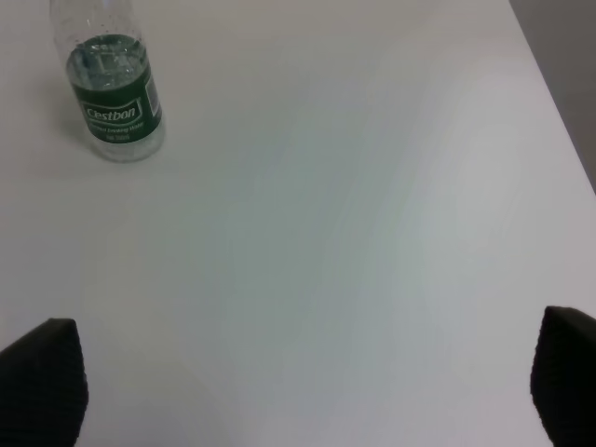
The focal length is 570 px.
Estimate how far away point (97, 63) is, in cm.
36.8
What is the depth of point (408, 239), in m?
0.42
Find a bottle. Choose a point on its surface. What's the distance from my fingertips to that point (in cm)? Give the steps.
Where the fingertips would meet: pixel (311, 365), depth: about 12.0 cm
Bottle: pixel (113, 93), depth: about 38.1 cm
Forward = object depth - fingertip depth = 38.1 - 12.0 = 26.1 cm
Right of the fingertips: about -12.7 cm
Down from the fingertips: about -11.7 cm
Distance = sqrt(forward^2 + right^2 + down^2) = sqrt(26.1^2 + (-12.7)^2 + (-11.7)^2) = 31.3 cm
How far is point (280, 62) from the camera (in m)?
0.53
